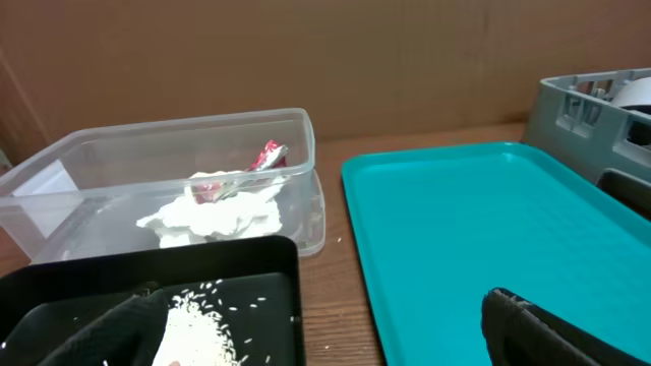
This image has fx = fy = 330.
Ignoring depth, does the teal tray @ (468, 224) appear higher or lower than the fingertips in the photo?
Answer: higher
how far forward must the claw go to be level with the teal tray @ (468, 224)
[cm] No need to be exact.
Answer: 25 cm
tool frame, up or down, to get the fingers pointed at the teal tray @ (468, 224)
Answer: down
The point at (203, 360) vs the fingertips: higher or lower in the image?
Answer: lower
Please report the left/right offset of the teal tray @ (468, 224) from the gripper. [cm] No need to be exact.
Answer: right by 16 cm
